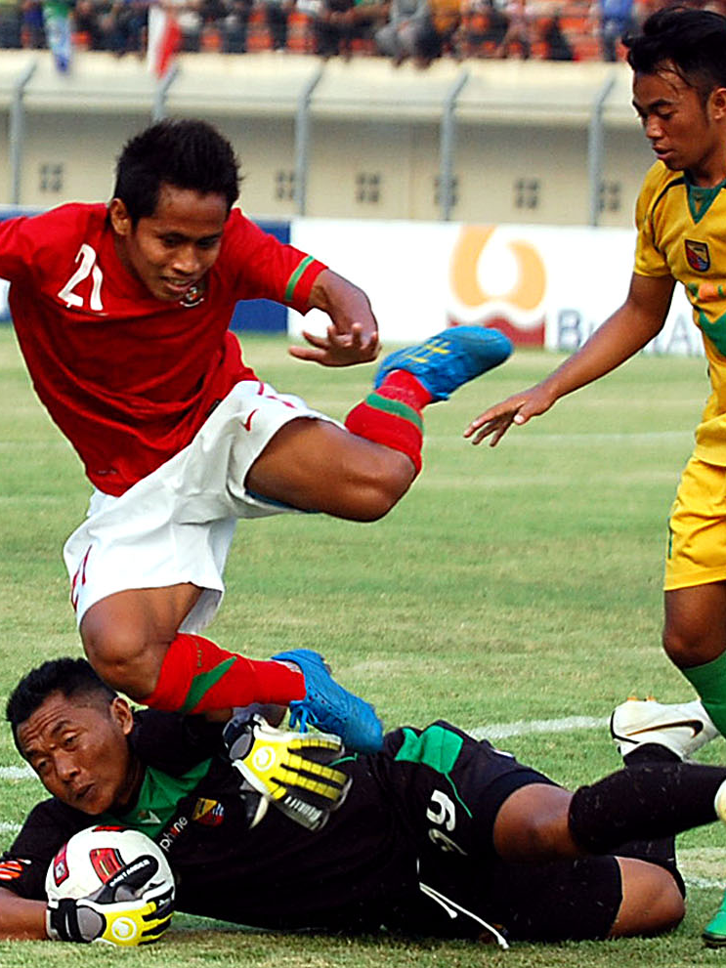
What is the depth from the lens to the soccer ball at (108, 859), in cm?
1018.7
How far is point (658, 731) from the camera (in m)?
11.828
